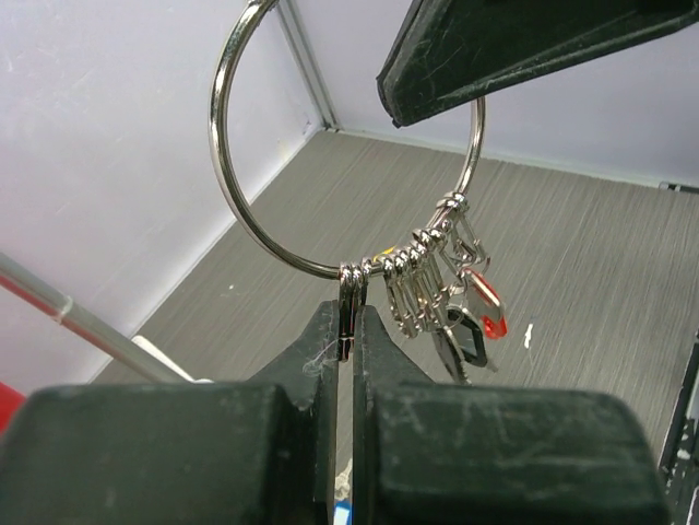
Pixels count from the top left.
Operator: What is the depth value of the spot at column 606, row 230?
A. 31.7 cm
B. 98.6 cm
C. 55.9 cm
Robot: C.
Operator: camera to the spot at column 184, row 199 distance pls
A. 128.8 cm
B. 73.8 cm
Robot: B.
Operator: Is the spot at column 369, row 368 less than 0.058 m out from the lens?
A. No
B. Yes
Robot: A.
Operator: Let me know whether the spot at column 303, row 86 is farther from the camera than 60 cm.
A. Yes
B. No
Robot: A.
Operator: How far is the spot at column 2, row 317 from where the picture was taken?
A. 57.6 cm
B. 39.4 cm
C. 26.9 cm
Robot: A.
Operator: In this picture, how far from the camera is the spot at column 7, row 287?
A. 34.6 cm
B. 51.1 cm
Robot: A.
